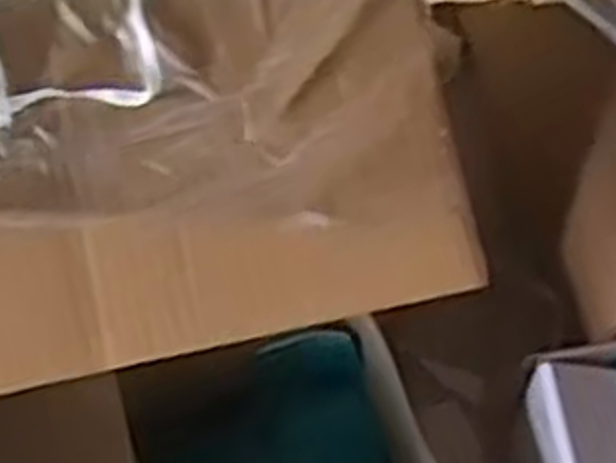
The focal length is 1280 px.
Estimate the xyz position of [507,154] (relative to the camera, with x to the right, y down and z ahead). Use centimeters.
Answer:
(21.3, -8.2, 135.8)

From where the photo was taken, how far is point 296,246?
648 mm

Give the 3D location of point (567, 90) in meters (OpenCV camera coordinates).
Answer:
(0.264, -0.143, 1.293)

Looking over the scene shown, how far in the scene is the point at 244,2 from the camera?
650 mm

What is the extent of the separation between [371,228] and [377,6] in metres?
0.12

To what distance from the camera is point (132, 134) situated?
614 mm

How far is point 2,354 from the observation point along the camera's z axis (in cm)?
62.4

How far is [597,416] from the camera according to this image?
0.97m

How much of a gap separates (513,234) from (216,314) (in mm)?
754

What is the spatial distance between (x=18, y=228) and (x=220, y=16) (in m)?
0.14

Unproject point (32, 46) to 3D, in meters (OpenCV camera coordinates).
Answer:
(-0.136, -0.091, 0.636)

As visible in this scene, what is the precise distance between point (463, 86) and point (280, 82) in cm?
75.1

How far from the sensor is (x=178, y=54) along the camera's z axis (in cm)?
64.0

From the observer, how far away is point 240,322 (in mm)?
646

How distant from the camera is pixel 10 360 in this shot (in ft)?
2.05

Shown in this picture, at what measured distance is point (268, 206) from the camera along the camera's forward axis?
615 mm

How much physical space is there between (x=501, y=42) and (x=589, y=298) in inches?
13.85
